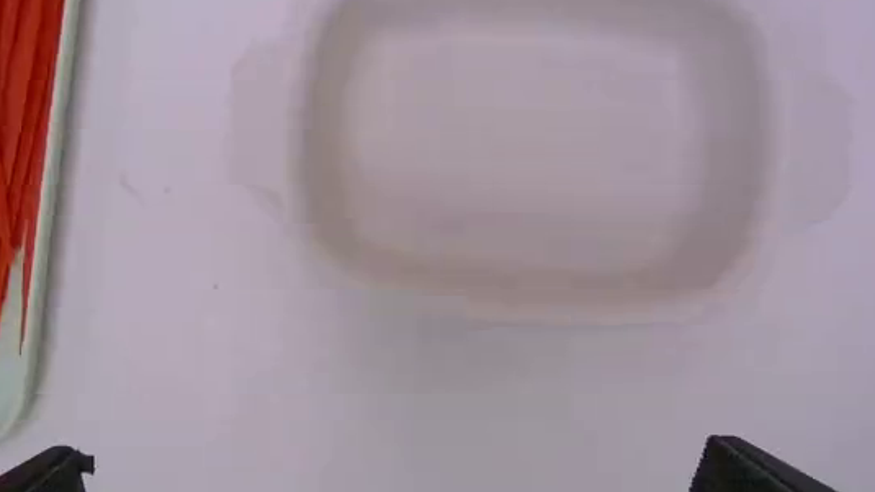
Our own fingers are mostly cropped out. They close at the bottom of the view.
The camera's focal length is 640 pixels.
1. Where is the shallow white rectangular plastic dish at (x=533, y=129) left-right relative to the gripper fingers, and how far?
0.063 m right
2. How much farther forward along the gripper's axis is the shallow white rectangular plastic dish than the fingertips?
0.212 m
